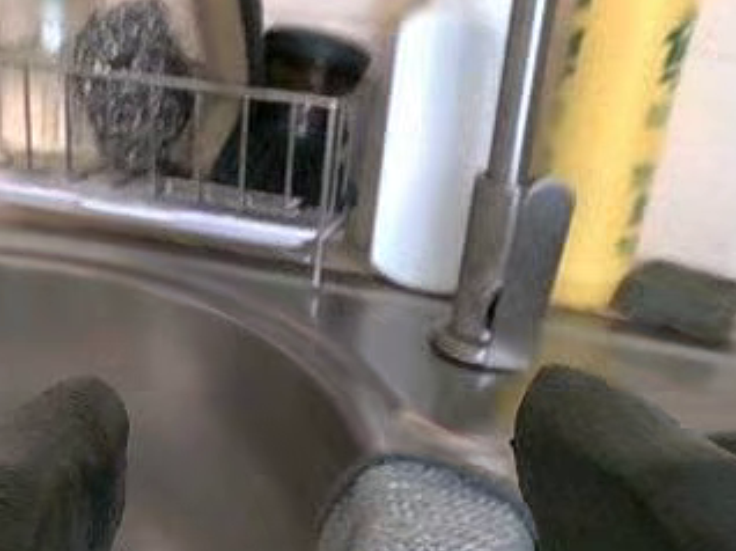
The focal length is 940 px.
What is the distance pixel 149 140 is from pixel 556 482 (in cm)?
37.8

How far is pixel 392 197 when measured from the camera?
1.402 feet

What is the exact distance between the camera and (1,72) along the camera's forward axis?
467 millimetres

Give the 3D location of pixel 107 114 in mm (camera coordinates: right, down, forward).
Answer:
(-124, -77, 441)

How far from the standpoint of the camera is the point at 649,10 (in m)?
0.402

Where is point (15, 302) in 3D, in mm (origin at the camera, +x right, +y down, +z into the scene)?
(-169, 12, 432)

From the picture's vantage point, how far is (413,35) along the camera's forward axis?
0.409 meters

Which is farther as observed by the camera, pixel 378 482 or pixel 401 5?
pixel 401 5

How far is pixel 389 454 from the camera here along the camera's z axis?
0.297m

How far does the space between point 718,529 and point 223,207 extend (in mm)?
380

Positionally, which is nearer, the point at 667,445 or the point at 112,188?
the point at 667,445

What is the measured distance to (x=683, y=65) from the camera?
440 millimetres

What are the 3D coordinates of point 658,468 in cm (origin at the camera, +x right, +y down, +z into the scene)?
(2.3, 1.5, 7.7)

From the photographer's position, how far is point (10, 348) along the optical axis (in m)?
0.433

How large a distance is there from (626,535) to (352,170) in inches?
14.48

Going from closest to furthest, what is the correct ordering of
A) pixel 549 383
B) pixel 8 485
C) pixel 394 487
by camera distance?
pixel 8 485
pixel 549 383
pixel 394 487

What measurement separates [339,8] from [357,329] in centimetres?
16.5

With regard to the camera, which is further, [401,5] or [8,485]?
[401,5]

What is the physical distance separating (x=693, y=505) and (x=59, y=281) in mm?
399

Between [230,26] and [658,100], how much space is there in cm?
18.1

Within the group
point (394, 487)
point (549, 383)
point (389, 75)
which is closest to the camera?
point (549, 383)

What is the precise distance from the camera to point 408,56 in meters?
0.410

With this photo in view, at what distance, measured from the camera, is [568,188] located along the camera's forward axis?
1.066 feet
